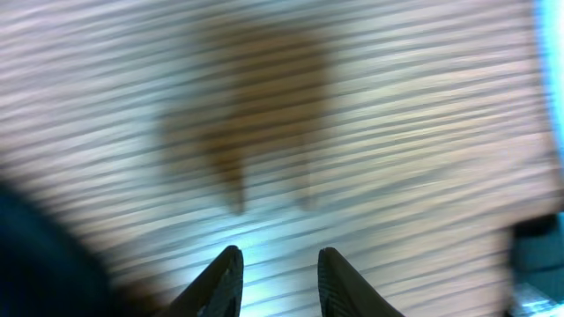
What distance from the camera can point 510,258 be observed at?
12.6cm

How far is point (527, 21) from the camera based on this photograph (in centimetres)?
9.2

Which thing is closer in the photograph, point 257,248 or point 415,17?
point 415,17

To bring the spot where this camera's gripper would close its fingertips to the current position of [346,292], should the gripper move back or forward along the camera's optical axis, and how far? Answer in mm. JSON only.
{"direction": "back", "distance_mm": 32}

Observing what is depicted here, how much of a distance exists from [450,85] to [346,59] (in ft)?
0.126

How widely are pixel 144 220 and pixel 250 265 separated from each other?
0.146 ft

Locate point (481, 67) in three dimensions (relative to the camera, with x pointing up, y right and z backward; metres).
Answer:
(0.031, 0.069, -0.096)

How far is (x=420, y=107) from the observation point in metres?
0.099

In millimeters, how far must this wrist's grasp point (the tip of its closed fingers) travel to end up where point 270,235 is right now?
18

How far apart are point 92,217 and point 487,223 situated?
156 millimetres

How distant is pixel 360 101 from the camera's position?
97 millimetres

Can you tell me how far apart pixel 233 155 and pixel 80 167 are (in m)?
0.052

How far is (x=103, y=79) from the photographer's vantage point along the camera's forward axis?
0.285 feet

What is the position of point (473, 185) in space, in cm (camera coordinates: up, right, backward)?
(-1.1, 7.7, -11.2)

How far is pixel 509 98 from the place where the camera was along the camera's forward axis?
10.1 cm

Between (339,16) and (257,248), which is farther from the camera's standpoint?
(257,248)

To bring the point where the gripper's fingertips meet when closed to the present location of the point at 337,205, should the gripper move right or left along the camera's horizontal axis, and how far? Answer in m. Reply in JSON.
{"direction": "right", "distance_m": 0.023}

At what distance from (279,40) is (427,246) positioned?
4.06 inches

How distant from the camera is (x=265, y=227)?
0.361ft

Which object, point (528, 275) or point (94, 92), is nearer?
point (94, 92)

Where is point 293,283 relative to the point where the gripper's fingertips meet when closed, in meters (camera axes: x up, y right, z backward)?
(-0.019, 0.006, -0.026)

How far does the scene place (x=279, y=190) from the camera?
10.5 cm

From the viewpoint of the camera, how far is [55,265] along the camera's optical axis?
107 millimetres

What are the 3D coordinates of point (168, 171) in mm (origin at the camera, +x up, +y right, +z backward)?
(-5, -38, -99)

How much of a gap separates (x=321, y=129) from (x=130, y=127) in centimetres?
6.3
